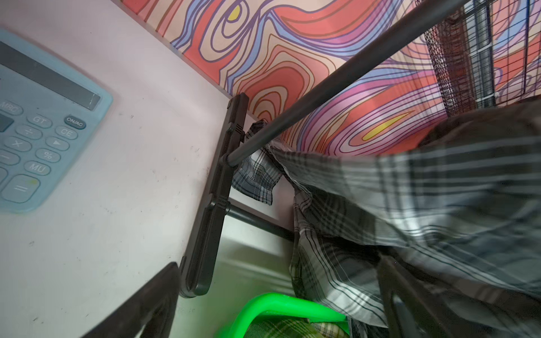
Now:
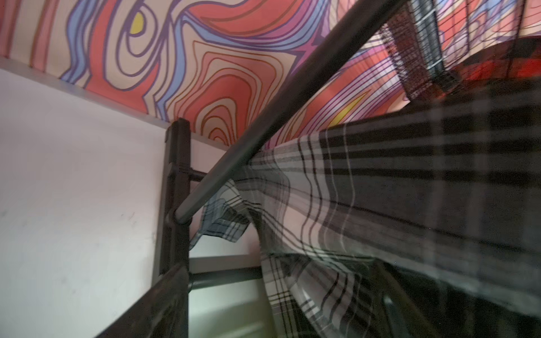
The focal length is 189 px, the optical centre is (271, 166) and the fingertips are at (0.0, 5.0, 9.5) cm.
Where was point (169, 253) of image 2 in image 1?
[218, 183]
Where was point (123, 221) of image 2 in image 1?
[191, 151]
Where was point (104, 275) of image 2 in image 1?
[175, 179]
